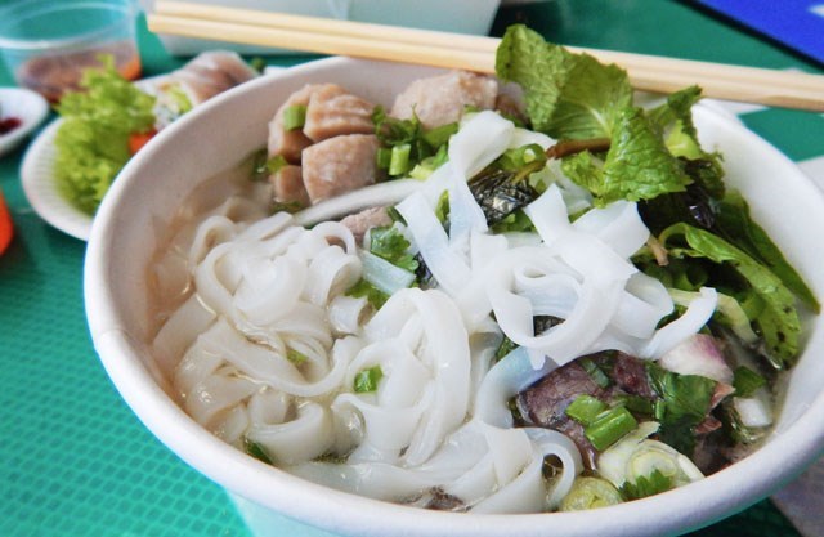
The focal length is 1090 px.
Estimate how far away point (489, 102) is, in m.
0.26
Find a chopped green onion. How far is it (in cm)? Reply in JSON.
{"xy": [590, 495], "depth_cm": 19.2}
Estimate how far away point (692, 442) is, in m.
0.20
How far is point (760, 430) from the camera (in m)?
0.20
